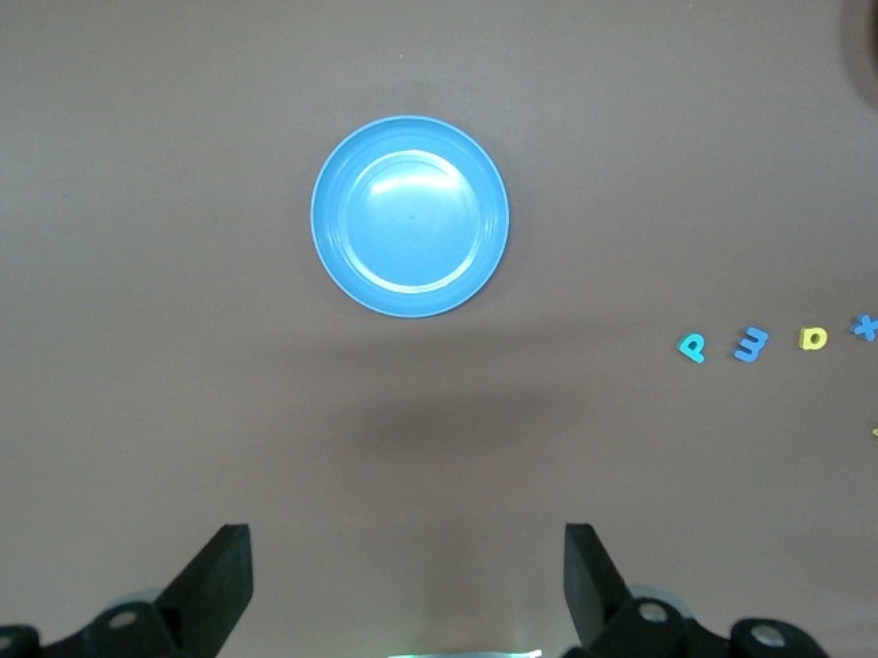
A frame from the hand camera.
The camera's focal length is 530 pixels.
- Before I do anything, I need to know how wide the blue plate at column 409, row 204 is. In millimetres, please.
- 196 millimetres.
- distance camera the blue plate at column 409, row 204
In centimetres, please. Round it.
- 54 centimetres.
